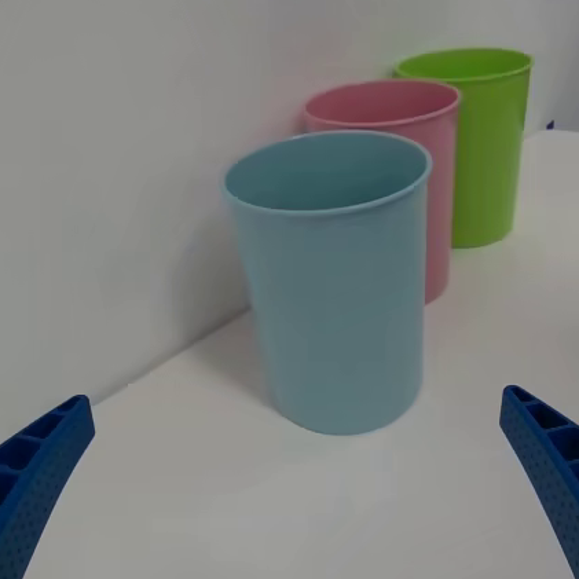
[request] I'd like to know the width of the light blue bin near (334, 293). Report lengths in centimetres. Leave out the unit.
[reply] 14.5
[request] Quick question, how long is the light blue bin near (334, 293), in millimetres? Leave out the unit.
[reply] 269
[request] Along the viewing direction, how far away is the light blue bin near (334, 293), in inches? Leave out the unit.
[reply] 15.6
